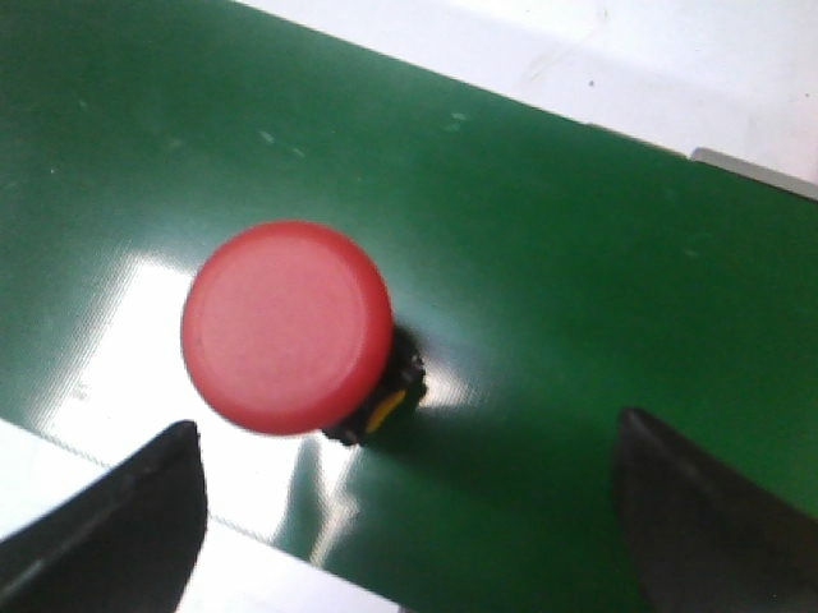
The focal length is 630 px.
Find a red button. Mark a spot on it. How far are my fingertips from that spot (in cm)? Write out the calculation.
Where the fingertips would meet: pixel (420, 464), depth ~ 11.7 cm
Red button: pixel (288, 318), depth ~ 10.6 cm
Ahead = object depth - fingertip depth = 10.6 - 11.7 = -1.1 cm
Right of the fingertips ~ -2.3 cm
Down from the fingertips ~ -2.7 cm
Straight-line distance = sqrt(ahead**2 + right**2 + down**2) = sqrt((-1.1)**2 + (-2.3)**2 + (-2.7)**2) = 3.7 cm
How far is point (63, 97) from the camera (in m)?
0.21
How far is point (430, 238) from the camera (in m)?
0.19
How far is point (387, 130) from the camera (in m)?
0.20
